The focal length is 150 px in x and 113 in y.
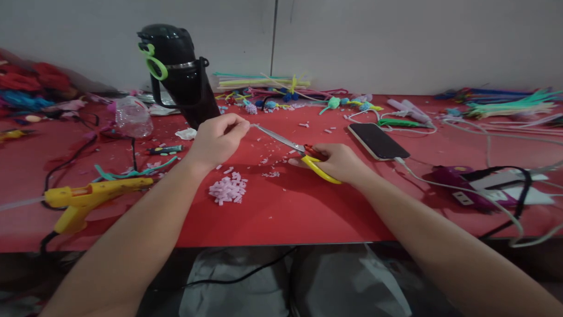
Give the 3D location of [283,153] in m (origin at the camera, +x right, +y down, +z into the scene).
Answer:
(0.003, -0.014, 0.340)

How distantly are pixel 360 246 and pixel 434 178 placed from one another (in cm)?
23.0

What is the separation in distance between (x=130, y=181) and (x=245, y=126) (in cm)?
21.4

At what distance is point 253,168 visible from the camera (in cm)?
30.2

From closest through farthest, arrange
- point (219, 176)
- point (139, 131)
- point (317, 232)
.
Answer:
point (317, 232)
point (219, 176)
point (139, 131)

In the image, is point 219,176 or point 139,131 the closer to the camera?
point 219,176

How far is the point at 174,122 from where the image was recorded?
15.78 inches

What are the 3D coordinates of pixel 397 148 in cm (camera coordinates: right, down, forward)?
(25.7, -2.9, 37.0)

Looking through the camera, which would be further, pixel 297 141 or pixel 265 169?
pixel 297 141

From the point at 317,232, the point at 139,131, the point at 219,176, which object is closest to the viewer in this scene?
the point at 317,232

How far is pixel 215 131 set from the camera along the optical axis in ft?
0.629

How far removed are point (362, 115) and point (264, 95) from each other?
0.325 m

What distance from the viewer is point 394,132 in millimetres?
458

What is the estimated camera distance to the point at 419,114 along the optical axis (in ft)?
1.637

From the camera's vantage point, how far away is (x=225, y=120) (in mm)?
210

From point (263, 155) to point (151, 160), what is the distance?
24.0cm

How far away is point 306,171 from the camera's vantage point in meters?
0.307

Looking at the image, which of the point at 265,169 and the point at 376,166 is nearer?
the point at 265,169

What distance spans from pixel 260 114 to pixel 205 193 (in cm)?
33.8

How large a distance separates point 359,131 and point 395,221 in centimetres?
28.5

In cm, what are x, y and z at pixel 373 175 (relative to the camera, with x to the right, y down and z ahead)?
(13.8, 3.4, 24.5)

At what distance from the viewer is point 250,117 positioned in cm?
44.3

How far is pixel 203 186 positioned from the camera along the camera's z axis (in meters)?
0.262
